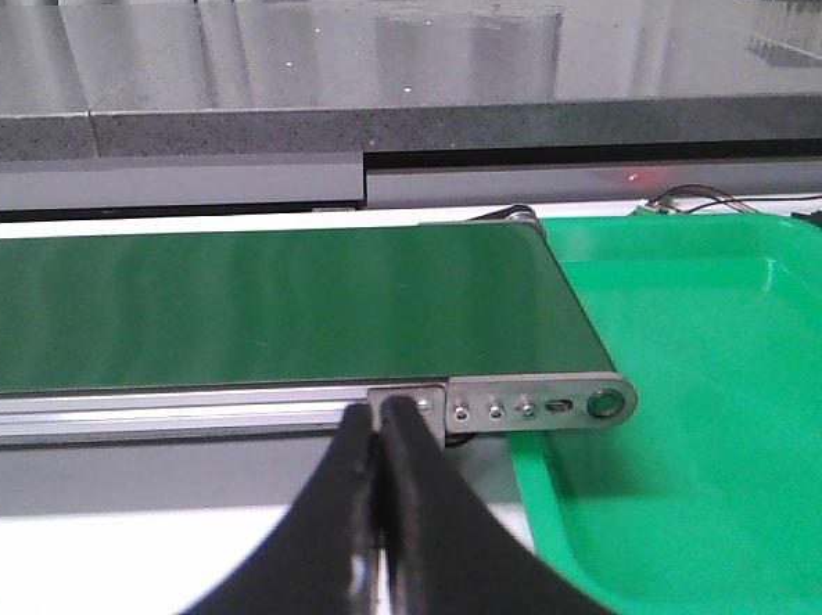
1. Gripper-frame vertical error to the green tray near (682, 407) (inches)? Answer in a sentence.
For the arm to point straight at the green tray near (682, 407), its up/down shift in the gripper's own frame is 5.1 inches down.
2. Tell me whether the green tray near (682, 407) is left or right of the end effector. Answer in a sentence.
To grasp the green tray near (682, 407), the jaws have to slide right.
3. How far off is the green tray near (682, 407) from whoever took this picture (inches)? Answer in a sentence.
The green tray near (682, 407) lies at roughly 14.5 inches from the camera.
